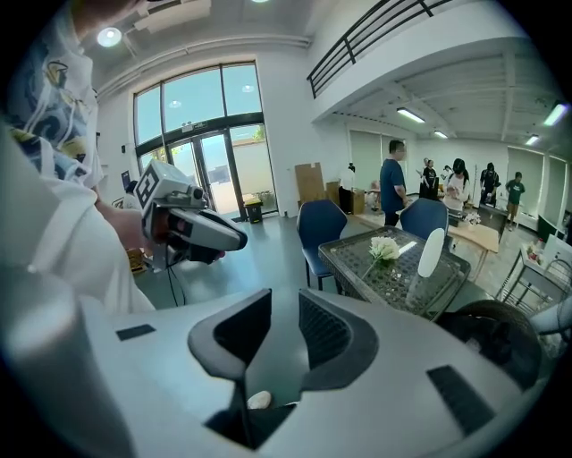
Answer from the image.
From the look of it, point x=320, y=122 is 3.2 metres from the camera.
Seen from the camera, of point x=396, y=296 and point x=209, y=110 the further one is point x=209, y=110.
The distance from the camera to point x=323, y=267 is 0.9 metres.
